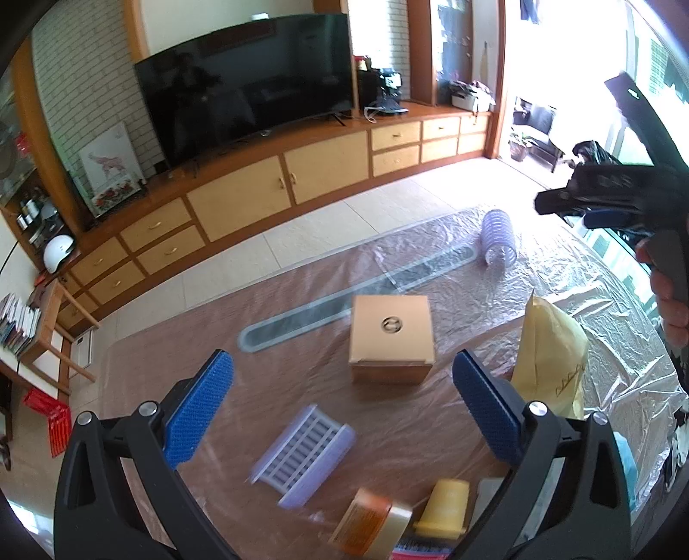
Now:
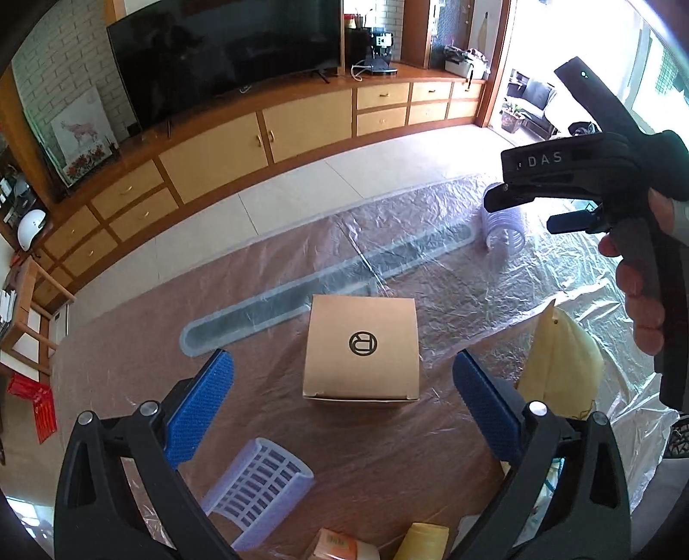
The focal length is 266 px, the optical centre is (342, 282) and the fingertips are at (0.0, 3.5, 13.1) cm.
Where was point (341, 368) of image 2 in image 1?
[376, 342]
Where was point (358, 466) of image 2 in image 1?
[389, 433]
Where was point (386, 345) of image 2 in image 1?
[409, 326]
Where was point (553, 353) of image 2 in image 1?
[538, 329]
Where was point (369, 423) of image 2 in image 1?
[397, 397]
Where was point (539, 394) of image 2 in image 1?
[531, 365]
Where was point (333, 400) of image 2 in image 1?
[371, 365]
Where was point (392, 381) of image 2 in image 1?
[414, 350]
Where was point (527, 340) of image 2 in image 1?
[521, 329]
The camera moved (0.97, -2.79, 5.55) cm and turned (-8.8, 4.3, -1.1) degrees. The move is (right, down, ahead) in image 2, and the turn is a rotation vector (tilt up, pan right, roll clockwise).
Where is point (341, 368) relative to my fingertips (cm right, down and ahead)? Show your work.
Same point in image 1: (376, 342)
Lens distortion: small
With the camera's turn undone = (376, 342) rotated by (8.8, -4.3, 1.1) degrees = (355, 300)
Shift in y = 300 - 368 = -68 px
Pixels from centre = 300 - 282 = 18 px
Depth = (focal length · move down - pixels from centre · move ahead) / shift = (266 · (-2.79) - 18 · 5.55) / (-68) = (-742.14 - 99.9) / (-68) = -842.04 / (-68) = 12.4 cm
Right of the camera ≈ 0.0 cm
Down from the camera ≈ 4.2 cm
Offset = (right, down, depth) - fingertips = (0.0, 4.2, 12.4) - (0.0, 3.5, 13.1) = (0.0, 0.7, -0.7) cm
Would the fingertips close on that exact spot? yes
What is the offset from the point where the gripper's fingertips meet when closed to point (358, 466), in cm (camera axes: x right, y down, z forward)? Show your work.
Same point in image 1: (389, 433)
Lens distortion: too large to triangulate
Depth ≈ 13.3 cm
Right of the camera ≈ 1.0 cm
Down from the camera ≈ 11.2 cm
Offset = (right, down, depth) - fingertips = (1.0, 11.2, 13.3) - (0.0, 3.5, 13.1) = (1.0, 7.7, 0.2) cm
Would the fingertips close on that exact spot? no
